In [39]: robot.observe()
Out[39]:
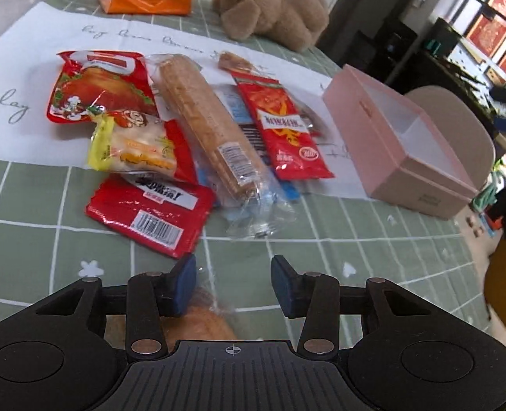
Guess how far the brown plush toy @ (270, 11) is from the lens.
43.7 cm
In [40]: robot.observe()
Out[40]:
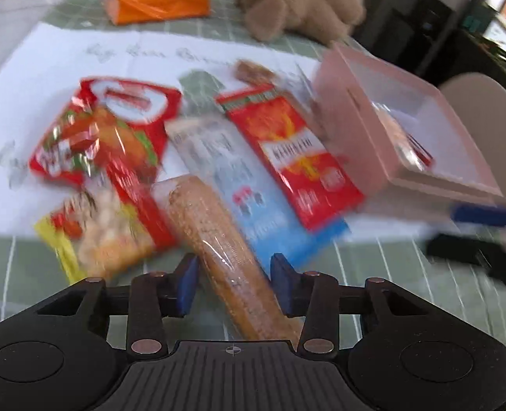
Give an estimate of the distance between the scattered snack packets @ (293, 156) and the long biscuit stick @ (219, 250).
11.0 cm
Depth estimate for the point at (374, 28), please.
242.8 cm
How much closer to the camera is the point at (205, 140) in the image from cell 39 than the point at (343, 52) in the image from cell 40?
11.5 cm
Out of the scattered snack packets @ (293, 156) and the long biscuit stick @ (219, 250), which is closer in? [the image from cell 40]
the long biscuit stick
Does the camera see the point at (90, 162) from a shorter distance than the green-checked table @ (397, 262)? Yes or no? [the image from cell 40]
yes
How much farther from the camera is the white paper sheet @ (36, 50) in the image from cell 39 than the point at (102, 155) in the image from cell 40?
2.9 cm
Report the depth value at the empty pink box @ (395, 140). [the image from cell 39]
27.9 cm
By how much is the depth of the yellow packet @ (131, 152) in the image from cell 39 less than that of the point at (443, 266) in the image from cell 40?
8.2 cm
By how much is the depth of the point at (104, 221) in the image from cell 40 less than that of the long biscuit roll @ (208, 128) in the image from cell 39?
3.5 cm
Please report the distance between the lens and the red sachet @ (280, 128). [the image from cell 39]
26.0 cm
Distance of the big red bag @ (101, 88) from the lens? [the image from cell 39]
20.5 cm
